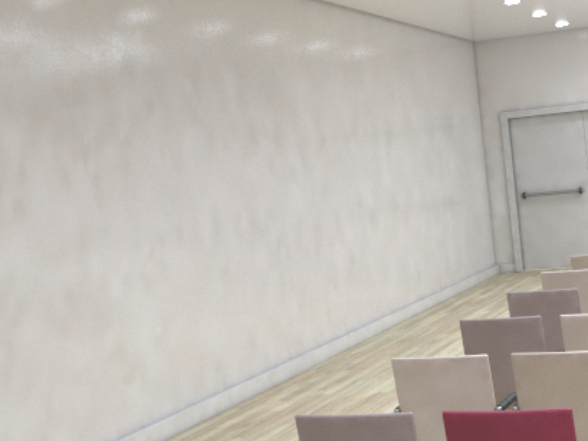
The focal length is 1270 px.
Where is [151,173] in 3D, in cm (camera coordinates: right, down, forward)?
(-103, -35, 925)

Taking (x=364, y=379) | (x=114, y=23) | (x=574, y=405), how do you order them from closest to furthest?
(x=574, y=405), (x=114, y=23), (x=364, y=379)

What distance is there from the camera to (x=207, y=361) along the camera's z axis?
9872mm

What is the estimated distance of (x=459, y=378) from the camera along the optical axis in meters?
5.69

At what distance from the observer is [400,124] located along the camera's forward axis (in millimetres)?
15223

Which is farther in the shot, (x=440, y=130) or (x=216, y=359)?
(x=440, y=130)

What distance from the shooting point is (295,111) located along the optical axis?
12.0 m

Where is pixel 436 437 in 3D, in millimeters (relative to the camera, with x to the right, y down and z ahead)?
(642, 976, 5802)

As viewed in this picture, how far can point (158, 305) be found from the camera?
920 cm

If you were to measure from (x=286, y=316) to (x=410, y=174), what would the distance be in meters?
4.50

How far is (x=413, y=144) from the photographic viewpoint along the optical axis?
15669 millimetres

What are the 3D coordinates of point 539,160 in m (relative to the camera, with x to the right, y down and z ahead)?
(3.66, -0.90, 18.99)

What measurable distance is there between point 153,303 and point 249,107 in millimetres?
2538

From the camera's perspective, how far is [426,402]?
5779 millimetres

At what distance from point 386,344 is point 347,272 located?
84 centimetres

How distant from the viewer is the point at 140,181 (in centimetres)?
908

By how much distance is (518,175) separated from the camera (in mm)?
19117

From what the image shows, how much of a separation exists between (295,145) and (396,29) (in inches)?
157

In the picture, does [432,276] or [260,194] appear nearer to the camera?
[260,194]

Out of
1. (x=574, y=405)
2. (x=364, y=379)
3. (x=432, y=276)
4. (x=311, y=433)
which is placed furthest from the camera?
(x=432, y=276)

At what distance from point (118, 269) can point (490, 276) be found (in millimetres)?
10762

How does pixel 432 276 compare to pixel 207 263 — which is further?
pixel 432 276

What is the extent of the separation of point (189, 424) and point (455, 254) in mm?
8321
